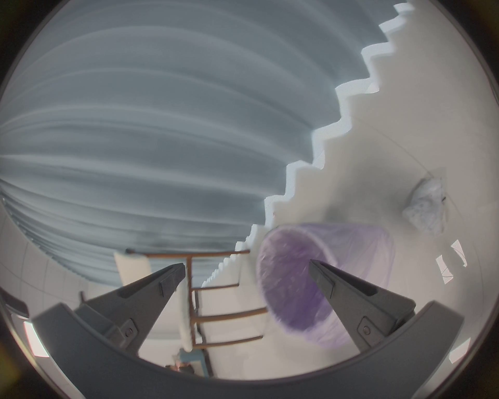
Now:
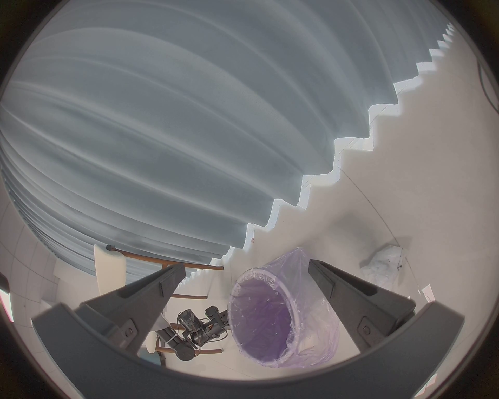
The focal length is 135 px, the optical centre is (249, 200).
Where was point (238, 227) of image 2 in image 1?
[256, 204]
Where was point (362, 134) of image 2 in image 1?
[363, 75]
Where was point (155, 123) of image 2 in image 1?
[145, 102]
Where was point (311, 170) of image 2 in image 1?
[319, 123]
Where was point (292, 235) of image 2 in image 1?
[316, 197]
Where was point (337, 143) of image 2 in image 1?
[339, 90]
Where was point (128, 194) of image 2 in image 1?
[136, 191]
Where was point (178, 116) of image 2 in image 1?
[167, 90]
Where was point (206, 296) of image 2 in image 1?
[237, 283]
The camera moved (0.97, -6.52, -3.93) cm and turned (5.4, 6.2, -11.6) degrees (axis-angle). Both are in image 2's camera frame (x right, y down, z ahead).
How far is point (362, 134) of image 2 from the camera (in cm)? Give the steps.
Match in image 1: (363, 75)
Lens distortion: too large to triangulate
Depth ≈ 36.7 cm
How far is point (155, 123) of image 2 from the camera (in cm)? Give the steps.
Match in image 1: (145, 102)
Lens distortion: too large to triangulate
Depth ≈ 25.0 cm
